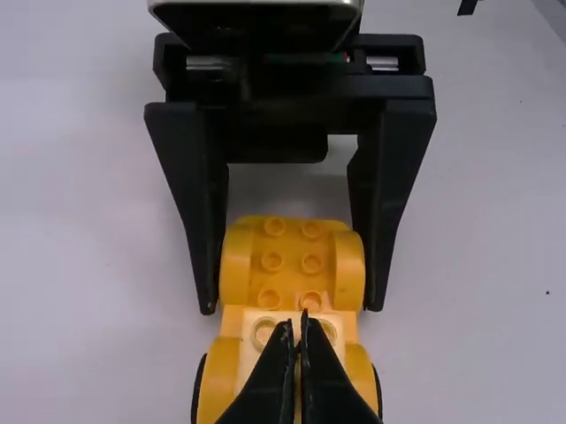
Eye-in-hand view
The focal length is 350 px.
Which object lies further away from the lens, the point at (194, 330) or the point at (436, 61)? the point at (436, 61)
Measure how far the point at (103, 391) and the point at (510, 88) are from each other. 12.4 inches
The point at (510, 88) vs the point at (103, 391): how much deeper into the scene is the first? 5.0 inches
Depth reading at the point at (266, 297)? 5.2 inches
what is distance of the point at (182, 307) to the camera 5.9 inches
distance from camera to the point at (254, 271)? 5.4 inches
